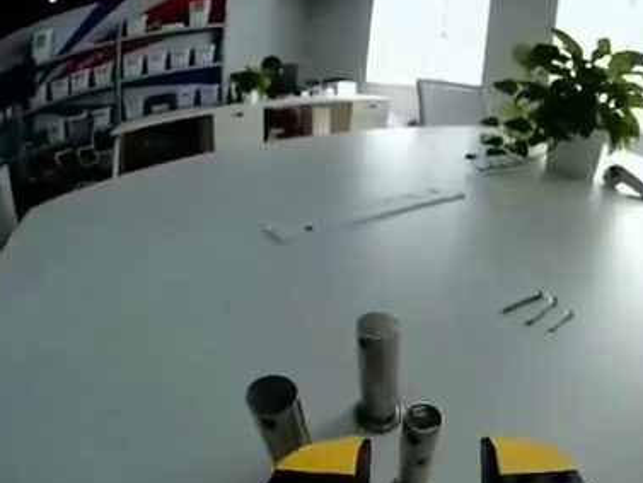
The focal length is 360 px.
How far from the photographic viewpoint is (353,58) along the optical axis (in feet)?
14.039

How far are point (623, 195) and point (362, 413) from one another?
764mm

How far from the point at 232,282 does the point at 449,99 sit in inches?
62.52

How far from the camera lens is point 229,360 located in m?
0.227

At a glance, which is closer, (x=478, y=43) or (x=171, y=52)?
(x=478, y=43)

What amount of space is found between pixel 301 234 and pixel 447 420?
0.265 metres

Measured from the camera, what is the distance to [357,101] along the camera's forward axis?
9.911 ft

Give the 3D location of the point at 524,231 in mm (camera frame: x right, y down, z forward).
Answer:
(245, -17, 389)

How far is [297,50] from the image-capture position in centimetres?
511.7

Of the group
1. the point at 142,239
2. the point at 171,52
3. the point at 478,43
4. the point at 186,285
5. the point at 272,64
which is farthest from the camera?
the point at 171,52

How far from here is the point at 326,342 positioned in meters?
0.239

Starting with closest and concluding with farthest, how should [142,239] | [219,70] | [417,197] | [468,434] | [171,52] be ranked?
[468,434], [142,239], [417,197], [171,52], [219,70]

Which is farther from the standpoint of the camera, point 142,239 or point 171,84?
point 171,84

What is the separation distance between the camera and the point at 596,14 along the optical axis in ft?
5.269

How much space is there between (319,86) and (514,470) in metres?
4.017

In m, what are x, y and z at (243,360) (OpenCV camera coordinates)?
(-0.055, 0.076, 0.227)

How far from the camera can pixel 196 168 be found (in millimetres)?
736

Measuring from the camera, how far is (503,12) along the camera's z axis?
221.9cm

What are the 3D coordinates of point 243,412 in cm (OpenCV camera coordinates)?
(-5.0, 9.4, 18.8)

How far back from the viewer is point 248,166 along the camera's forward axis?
70.1 cm

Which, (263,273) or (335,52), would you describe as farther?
(335,52)

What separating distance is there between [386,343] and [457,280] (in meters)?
0.176

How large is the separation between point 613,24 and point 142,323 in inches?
112.26
